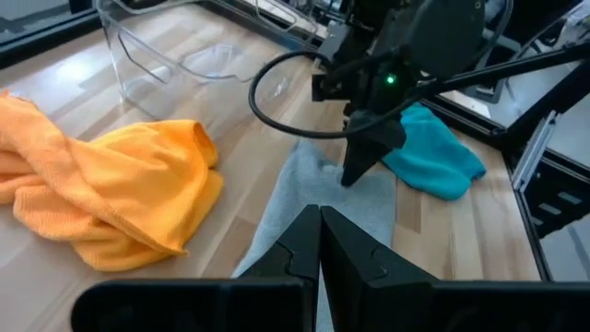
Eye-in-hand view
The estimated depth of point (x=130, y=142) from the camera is 29 cm.
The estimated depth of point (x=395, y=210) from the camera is 40 cm.
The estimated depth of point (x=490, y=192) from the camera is 50 cm.
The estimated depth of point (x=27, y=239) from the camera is 25 cm.
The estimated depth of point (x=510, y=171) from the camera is 56 cm.
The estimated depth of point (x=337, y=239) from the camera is 8 cm.
